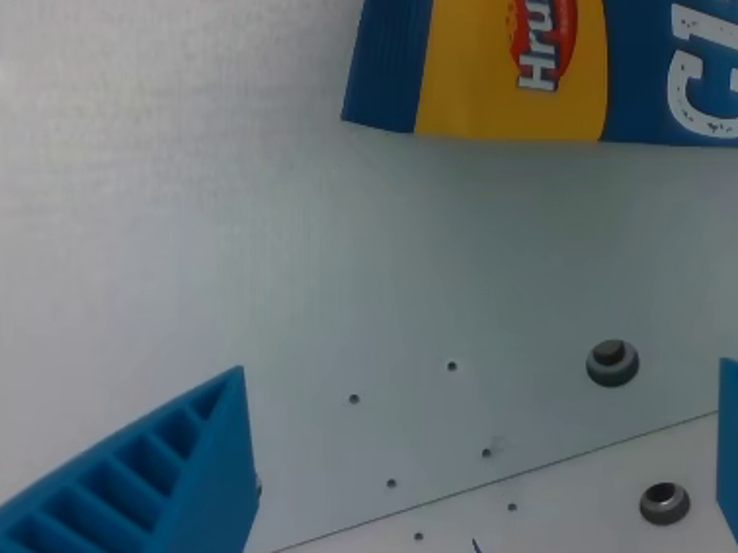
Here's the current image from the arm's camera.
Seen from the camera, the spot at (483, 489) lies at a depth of thirty-six centimetres.
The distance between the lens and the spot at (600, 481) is thirty-five centimetres.
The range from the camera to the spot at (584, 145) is thirty-one centimetres.
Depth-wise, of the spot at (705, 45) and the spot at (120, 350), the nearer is the spot at (705, 45).
